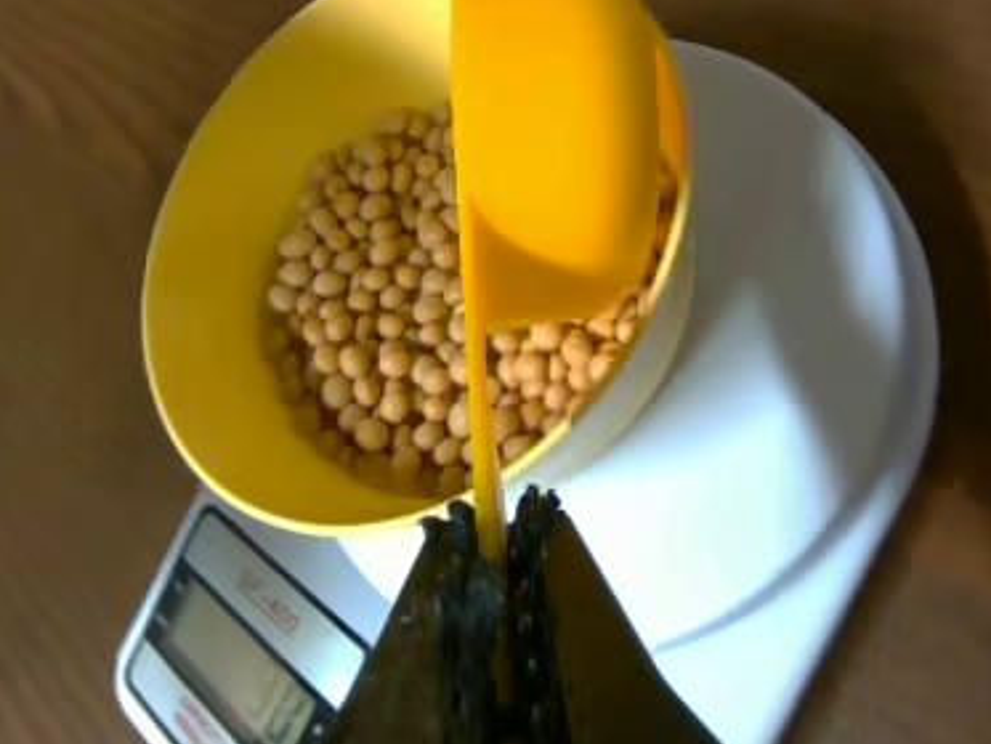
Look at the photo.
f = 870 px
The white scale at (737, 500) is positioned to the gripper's right.
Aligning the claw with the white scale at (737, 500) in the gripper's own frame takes 4.7 cm right and 3.1 cm down.
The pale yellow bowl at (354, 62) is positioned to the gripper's left.
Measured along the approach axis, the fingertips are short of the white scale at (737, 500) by 5.6 cm.
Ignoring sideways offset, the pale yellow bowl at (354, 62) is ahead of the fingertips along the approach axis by 12.6 cm.
